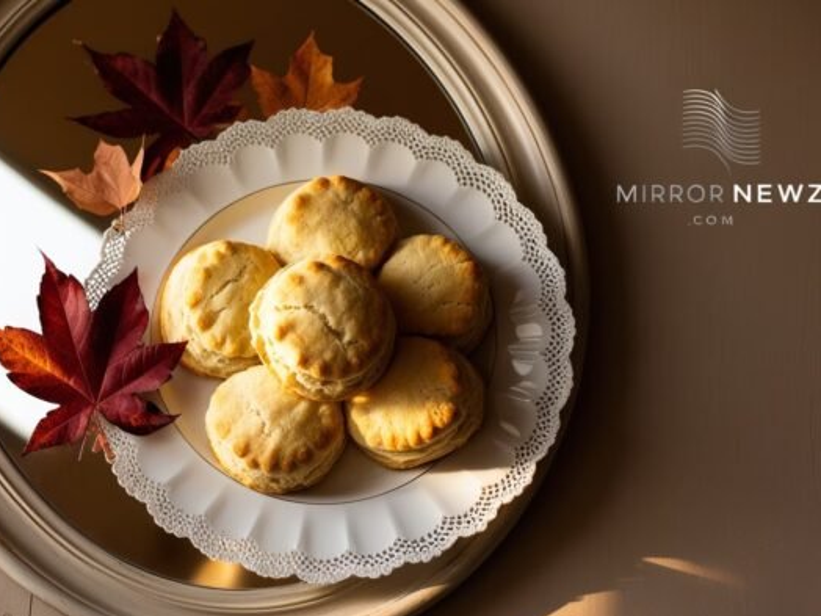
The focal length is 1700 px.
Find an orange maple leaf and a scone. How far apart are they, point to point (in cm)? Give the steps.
Orange maple leaf: at (303, 83), depth ≈ 94.6 cm
Scone: at (323, 328), depth ≈ 83.5 cm
Gap across the image ≈ 13.6 cm
Depth gap = 94.6 − 83.5 = 11.1 cm
Distance = √(gap across the image² + depth gap²) = √(13.6² + 11.1²) = 17.6 cm
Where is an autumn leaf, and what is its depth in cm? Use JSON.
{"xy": [86, 361], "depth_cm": 88.0}
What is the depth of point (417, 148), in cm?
90.6
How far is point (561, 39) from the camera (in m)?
0.978
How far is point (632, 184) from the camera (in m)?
0.967
